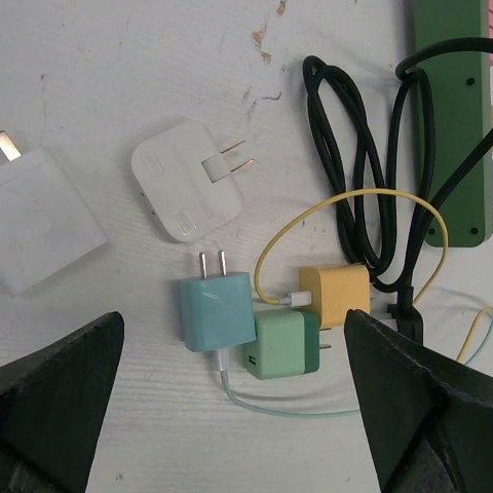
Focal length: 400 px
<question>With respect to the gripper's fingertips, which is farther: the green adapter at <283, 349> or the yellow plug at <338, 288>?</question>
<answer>the yellow plug</answer>
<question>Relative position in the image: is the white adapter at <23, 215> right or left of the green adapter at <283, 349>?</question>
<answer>left</answer>
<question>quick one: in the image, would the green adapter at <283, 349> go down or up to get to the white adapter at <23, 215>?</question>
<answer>up</answer>
